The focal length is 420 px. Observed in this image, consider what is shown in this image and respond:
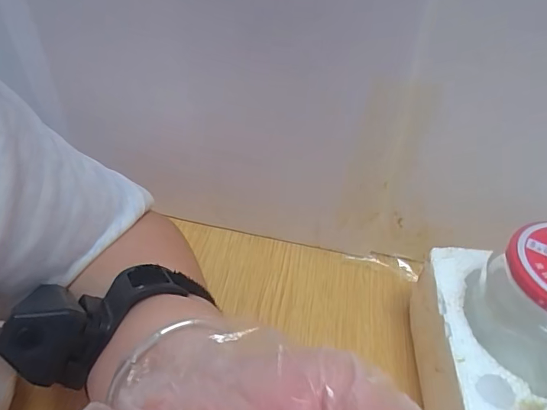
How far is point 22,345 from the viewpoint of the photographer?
18.4 centimetres

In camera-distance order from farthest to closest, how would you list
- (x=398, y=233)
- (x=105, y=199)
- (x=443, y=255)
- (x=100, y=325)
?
(x=398, y=233)
(x=443, y=255)
(x=105, y=199)
(x=100, y=325)

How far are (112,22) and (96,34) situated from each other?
33mm

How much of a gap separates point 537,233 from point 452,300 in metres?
0.070

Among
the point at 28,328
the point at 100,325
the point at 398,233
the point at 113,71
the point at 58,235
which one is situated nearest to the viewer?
the point at 28,328

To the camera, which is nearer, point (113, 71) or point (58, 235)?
point (58, 235)

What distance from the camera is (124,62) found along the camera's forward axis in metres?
0.416

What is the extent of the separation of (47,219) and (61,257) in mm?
31

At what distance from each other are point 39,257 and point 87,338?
0.057 m

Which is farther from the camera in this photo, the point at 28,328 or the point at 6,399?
the point at 6,399

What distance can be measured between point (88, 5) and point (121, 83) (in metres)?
0.089

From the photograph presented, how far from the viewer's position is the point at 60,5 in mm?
383

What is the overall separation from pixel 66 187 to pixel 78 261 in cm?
4.7

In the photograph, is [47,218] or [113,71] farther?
[113,71]

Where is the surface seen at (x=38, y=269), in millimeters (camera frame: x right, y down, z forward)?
(-130, 35, 234)

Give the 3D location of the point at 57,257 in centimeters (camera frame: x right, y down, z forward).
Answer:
(-12.4, 2.9, 24.3)

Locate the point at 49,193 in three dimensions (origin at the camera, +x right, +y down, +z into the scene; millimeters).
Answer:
(-121, -7, 227)

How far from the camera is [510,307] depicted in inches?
10.33

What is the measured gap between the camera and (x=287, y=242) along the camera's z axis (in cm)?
42.0

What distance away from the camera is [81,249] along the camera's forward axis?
10.08 inches

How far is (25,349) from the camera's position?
18.5 centimetres

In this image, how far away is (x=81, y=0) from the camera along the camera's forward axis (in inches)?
14.50

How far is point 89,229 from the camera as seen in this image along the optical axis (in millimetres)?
256
